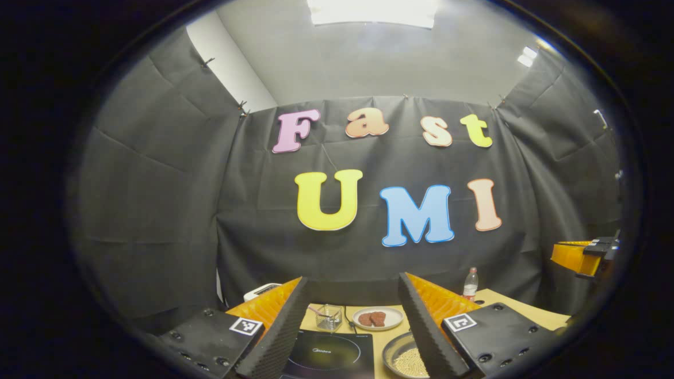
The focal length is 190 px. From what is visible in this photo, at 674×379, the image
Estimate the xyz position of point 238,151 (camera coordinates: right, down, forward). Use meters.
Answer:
(-0.717, -0.318, 1.177)

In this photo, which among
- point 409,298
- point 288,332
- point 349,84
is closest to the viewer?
point 288,332

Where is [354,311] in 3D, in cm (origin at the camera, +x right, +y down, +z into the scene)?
(7.3, 65.6, 68.8)

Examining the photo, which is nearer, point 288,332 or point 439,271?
point 288,332

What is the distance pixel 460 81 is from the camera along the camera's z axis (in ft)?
6.018

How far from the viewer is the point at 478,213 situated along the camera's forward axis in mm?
788

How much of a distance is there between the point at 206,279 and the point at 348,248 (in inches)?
31.56

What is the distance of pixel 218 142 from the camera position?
1068mm

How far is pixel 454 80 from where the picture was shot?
1.876 metres

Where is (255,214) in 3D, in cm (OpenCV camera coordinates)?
(-45.8, 15.5, 95.2)

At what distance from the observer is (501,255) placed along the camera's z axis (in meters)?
0.680

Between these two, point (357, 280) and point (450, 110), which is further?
point (450, 110)

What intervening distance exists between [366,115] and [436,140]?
0.504 metres

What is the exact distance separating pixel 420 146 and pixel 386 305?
40.31 inches

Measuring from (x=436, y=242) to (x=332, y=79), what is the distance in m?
2.882

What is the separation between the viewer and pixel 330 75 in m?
2.363

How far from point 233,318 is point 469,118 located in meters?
1.569

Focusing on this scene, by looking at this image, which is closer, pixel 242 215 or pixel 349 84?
pixel 242 215

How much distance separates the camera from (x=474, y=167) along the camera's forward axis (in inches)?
34.53

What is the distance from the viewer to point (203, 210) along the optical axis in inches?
32.92

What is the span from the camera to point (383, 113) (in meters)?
1.150

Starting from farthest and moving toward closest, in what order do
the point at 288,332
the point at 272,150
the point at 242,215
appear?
the point at 272,150 → the point at 242,215 → the point at 288,332

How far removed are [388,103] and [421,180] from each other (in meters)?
0.738
